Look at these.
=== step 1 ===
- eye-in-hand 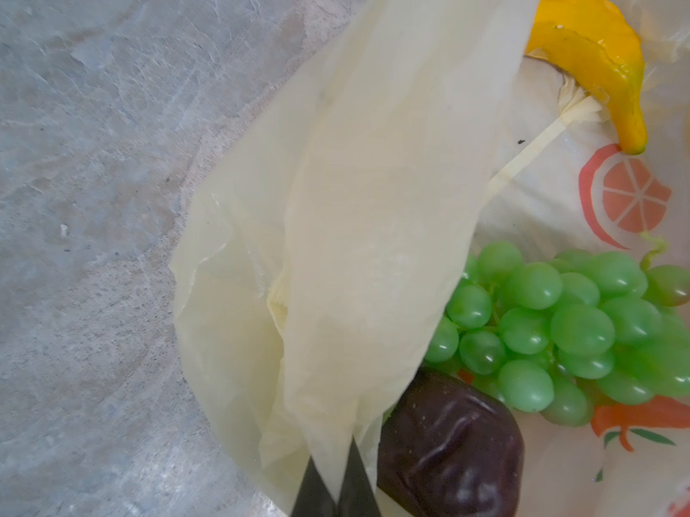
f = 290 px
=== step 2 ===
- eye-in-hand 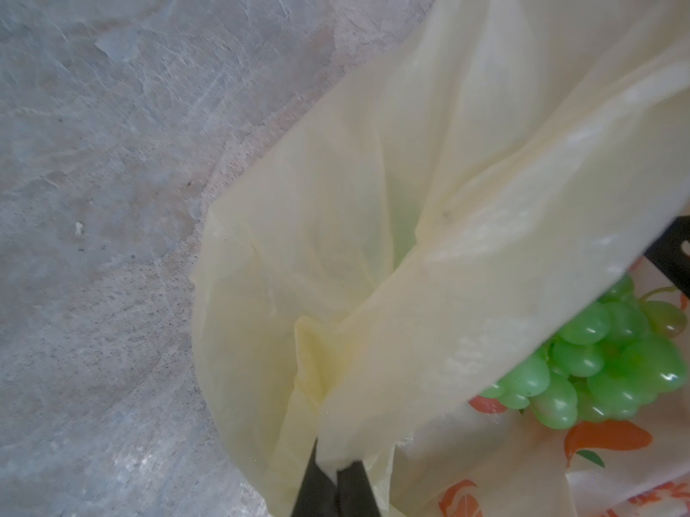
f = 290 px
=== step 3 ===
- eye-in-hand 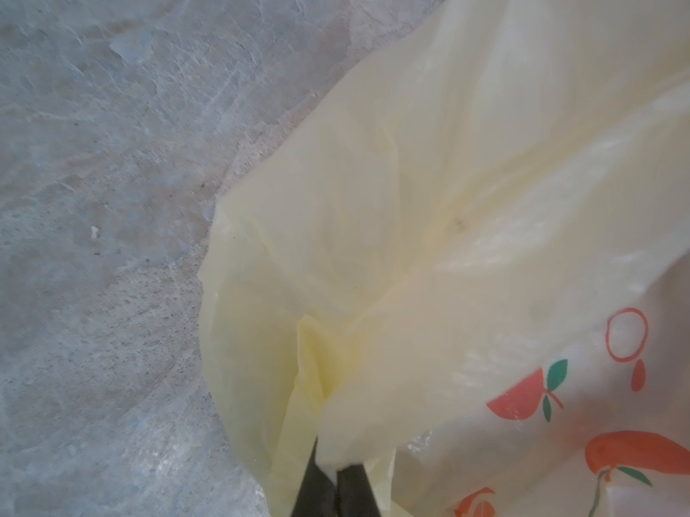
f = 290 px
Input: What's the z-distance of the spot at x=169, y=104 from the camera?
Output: 125 mm.
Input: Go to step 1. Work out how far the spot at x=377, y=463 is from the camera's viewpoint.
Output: 94 mm.
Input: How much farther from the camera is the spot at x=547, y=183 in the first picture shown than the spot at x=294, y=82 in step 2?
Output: 28 mm.
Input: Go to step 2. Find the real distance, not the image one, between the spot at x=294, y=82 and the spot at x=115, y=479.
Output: 180 mm.
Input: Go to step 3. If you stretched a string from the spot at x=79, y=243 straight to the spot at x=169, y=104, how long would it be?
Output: 66 mm.
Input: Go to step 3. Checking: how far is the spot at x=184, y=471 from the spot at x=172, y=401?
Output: 26 mm.
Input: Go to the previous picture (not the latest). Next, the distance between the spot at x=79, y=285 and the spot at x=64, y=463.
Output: 63 mm.
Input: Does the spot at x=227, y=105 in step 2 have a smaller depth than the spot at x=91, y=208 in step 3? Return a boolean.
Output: False
